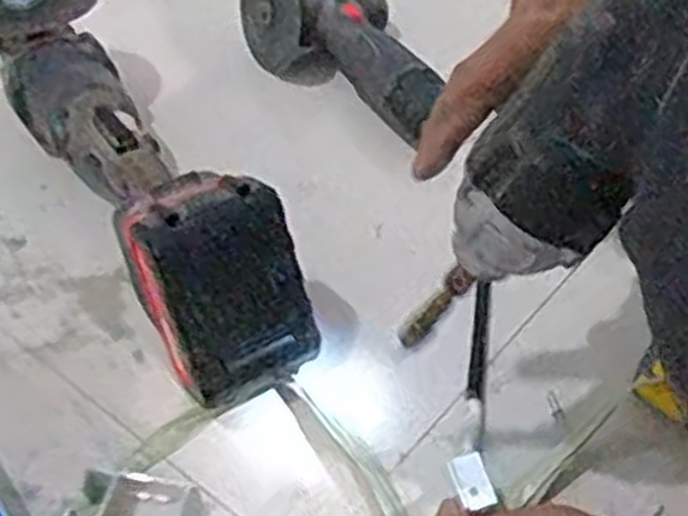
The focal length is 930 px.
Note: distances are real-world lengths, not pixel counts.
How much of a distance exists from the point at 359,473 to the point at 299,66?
37.1cm

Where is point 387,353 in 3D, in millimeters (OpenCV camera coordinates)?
(27, 58, 561)

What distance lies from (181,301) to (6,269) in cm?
18.0

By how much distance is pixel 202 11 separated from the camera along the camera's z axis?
2.814ft

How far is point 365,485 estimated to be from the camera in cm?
49.9

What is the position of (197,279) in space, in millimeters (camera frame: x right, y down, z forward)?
(-77, 11, 499)

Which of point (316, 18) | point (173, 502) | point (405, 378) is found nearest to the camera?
point (173, 502)

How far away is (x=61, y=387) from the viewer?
557mm

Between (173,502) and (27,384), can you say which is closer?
(173,502)

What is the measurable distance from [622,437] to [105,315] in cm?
32.3

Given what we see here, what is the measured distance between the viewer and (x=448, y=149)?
40.4 centimetres

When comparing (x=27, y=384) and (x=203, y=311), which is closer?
(x=203, y=311)

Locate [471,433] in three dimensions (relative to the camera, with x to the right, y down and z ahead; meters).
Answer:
(0.072, 0.099, 0.519)

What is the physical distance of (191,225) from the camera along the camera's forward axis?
1.603 ft

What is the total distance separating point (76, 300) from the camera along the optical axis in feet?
1.970

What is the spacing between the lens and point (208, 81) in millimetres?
805

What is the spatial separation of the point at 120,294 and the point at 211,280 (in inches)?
4.97

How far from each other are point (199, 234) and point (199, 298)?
0.035m

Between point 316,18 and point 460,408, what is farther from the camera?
point 316,18

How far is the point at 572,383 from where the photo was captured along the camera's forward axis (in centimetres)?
55.2

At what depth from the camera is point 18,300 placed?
1.967 feet

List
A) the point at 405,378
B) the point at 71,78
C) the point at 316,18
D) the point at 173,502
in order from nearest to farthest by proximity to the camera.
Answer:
the point at 173,502 < the point at 405,378 < the point at 71,78 < the point at 316,18

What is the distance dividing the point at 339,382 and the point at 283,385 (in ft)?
0.114
